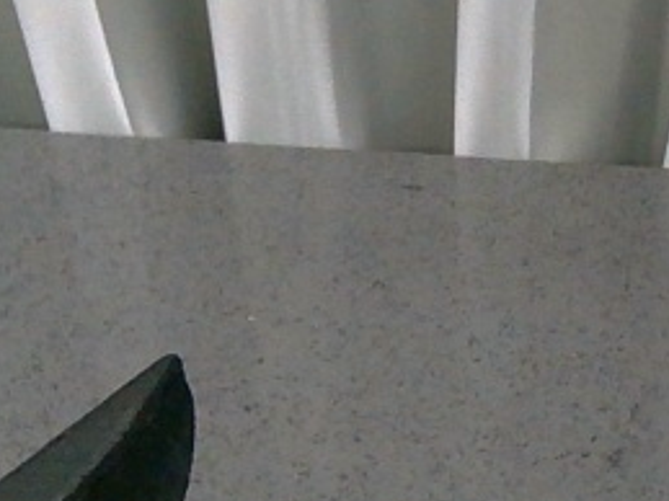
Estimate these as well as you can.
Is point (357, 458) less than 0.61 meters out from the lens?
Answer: Yes
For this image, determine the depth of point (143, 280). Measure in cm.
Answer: 59 centimeters
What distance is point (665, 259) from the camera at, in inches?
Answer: 22 inches
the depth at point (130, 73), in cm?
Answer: 67 centimeters
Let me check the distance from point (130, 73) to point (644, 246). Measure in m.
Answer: 0.34 meters
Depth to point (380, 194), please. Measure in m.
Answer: 0.64 meters
